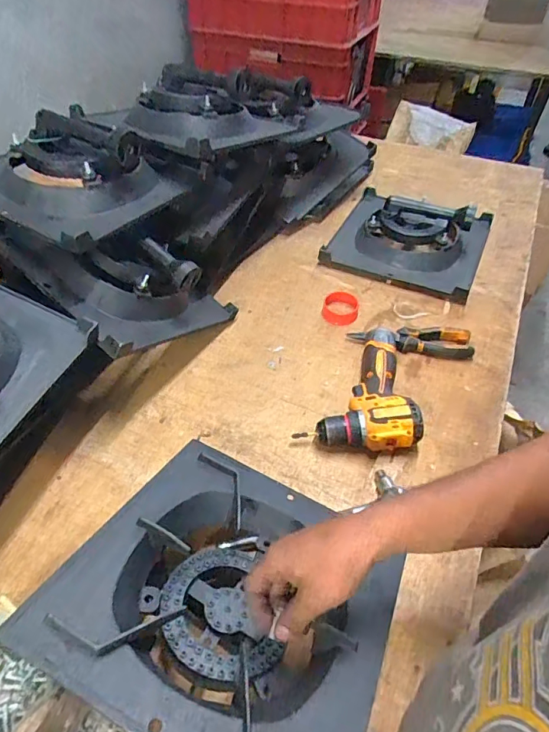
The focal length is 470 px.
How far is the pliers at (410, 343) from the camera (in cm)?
80.3
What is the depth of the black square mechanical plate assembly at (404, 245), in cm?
97.2
